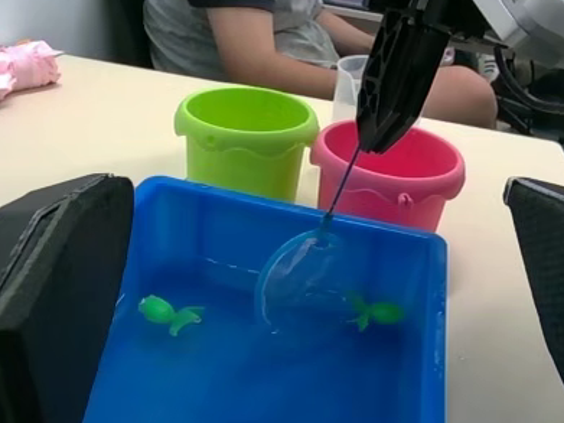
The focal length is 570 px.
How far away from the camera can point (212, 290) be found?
0.39 metres

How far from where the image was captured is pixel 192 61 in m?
1.00

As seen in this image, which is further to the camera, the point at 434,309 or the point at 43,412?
the point at 434,309

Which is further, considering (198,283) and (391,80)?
(198,283)

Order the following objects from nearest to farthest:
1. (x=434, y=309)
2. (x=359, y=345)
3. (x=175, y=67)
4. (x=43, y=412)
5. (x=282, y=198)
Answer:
(x=43, y=412) → (x=434, y=309) → (x=359, y=345) → (x=282, y=198) → (x=175, y=67)

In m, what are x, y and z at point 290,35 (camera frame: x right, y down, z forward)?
(0.014, -0.332, 1.052)

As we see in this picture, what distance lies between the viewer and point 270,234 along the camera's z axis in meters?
0.37

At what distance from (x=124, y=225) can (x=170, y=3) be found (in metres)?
0.93

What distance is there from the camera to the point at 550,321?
0.09m

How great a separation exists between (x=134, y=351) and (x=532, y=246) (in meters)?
0.28

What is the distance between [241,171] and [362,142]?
153 mm

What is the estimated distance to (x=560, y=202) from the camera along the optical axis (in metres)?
0.08

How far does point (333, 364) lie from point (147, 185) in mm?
163

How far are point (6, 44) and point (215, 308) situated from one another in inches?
25.01

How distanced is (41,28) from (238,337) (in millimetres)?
706

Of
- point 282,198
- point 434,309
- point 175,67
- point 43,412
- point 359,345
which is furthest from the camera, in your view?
point 175,67

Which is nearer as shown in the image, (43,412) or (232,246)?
(43,412)

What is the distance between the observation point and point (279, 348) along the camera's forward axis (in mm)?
349

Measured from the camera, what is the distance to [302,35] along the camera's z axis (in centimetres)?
106.0

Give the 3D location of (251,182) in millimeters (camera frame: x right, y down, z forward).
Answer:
(-25, -23, 454)

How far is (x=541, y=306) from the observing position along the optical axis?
0.09 m

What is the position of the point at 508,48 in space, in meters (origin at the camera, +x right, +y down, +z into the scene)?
(0.092, -0.066, 0.223)

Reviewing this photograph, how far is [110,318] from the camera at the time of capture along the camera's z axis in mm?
92
